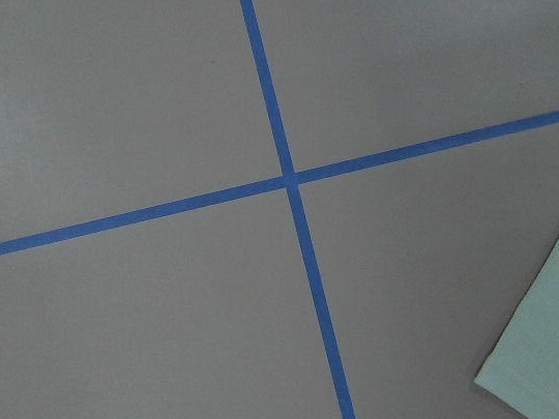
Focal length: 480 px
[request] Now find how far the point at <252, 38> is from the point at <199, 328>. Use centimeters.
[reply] 24.5
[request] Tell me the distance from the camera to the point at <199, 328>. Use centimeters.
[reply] 38.1
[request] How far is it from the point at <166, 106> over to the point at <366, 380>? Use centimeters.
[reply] 27.6
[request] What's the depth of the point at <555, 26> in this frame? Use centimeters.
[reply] 41.4
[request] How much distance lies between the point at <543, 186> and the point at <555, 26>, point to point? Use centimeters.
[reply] 13.8
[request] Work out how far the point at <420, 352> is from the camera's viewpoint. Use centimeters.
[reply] 37.9
